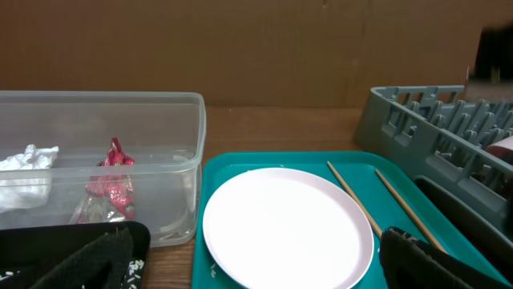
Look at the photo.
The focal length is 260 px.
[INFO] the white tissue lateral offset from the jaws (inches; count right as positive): -8
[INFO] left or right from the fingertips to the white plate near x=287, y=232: right
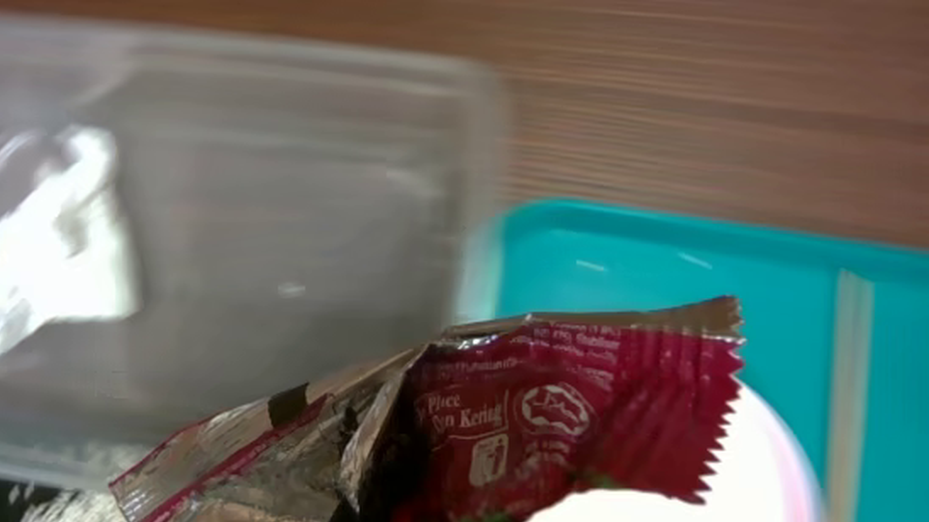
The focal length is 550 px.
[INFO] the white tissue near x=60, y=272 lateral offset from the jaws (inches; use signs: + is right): -7
